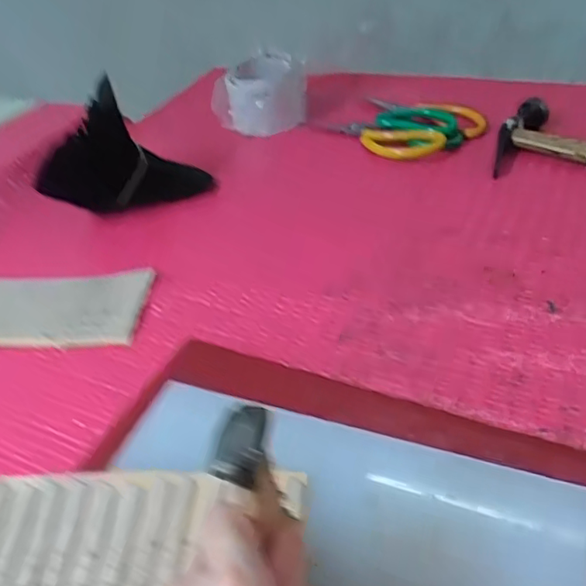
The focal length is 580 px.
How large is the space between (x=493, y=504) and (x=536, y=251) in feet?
0.92

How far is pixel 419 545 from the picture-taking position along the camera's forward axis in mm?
285

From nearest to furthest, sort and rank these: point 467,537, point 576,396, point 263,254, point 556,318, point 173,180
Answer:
point 467,537, point 576,396, point 556,318, point 263,254, point 173,180

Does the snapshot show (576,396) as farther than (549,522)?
Yes

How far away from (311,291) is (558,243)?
0.736 feet

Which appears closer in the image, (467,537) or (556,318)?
(467,537)

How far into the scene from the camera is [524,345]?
0.43 meters

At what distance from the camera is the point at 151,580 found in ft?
0.92

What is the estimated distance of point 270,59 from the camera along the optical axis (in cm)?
74.1

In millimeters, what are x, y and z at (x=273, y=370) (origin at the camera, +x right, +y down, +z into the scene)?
(-14, 55, 414)

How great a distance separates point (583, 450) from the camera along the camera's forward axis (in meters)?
0.35

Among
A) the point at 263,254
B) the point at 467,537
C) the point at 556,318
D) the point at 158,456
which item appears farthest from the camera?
the point at 263,254

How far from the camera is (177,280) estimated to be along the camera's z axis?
0.52 m

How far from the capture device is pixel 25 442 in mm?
404

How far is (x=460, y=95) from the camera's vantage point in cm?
81.2

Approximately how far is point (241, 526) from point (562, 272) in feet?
1.25

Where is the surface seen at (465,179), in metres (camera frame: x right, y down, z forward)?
(0.178, -0.117, 0.603)

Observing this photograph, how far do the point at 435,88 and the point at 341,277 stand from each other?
0.46 metres

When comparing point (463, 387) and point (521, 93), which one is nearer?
point (463, 387)

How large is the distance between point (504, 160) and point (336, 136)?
19.8 centimetres

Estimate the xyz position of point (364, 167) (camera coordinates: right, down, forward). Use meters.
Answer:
(0.081, -0.142, 0.662)

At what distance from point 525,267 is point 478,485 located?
25.2cm

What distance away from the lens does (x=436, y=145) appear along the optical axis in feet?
2.12
